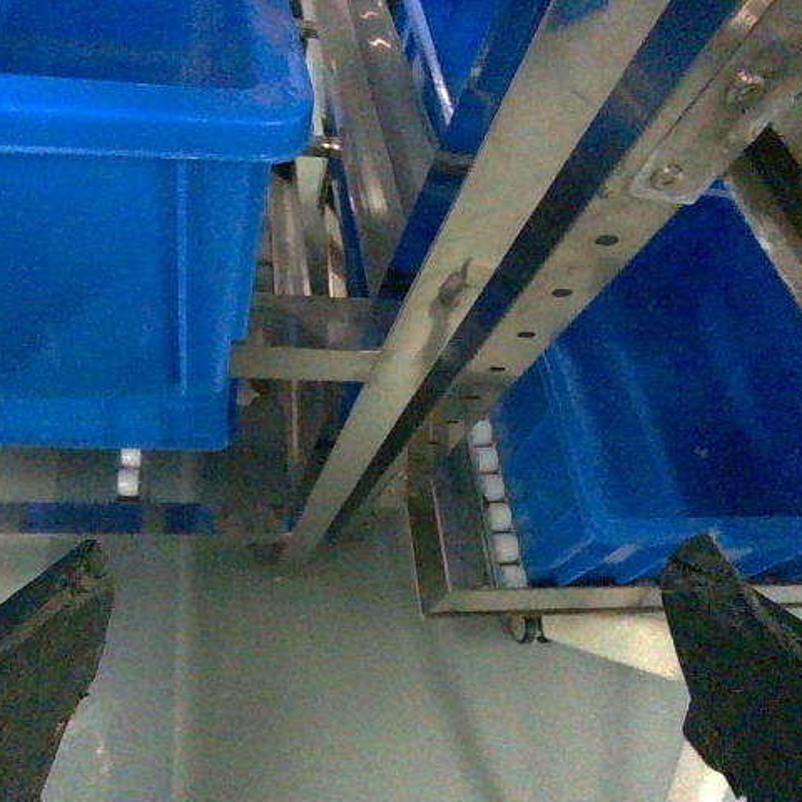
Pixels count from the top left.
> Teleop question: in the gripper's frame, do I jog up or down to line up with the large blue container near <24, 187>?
up
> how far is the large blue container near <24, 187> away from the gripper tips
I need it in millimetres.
171 mm
